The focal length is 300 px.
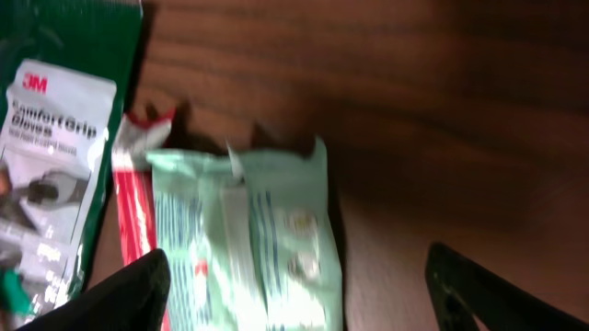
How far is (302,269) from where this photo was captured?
0.377 feet

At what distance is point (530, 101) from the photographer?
0.116 meters

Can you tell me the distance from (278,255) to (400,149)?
2.65 inches

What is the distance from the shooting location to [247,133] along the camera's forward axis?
14.2 cm

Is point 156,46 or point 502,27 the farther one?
point 156,46

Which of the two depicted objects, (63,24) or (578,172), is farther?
(63,24)

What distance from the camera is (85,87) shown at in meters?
0.152

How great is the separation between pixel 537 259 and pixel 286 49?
0.446 feet

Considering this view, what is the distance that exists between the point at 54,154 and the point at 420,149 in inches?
7.12

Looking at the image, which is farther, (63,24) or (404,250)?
(63,24)

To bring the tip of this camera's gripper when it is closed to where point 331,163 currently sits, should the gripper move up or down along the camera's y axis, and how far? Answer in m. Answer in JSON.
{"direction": "up", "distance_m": 0.035}

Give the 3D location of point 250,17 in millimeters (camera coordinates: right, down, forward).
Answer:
(-19, -70, 141)

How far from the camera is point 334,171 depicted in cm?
13.3

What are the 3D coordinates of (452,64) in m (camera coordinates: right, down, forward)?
(0.066, -0.041, 0.122)

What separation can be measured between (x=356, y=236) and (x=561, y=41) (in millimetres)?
111

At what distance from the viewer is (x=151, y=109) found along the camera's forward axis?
153 millimetres

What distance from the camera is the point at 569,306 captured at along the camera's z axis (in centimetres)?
11.4

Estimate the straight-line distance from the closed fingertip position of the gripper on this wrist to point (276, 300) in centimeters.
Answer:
2.9

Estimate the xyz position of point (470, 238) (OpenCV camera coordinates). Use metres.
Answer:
(0.073, 0.031, 0.121)

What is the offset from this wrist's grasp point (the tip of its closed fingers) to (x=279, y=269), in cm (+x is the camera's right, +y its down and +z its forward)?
(-0.5, 0.6, 2.0)

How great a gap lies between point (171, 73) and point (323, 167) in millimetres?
93

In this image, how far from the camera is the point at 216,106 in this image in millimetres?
145

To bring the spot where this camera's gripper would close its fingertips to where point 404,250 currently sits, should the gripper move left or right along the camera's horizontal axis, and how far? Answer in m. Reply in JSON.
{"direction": "right", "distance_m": 0.048}

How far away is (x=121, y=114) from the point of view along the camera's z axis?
0.492ft

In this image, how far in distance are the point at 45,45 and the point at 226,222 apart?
5.65 inches
